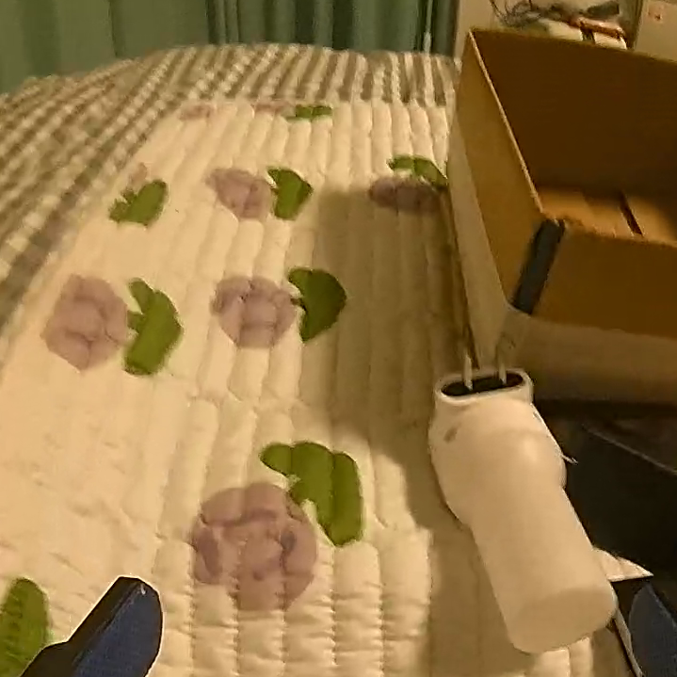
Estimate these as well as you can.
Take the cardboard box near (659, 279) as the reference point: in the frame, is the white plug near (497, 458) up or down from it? Down
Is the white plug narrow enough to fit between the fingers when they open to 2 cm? No
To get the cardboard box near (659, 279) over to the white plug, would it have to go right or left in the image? Left
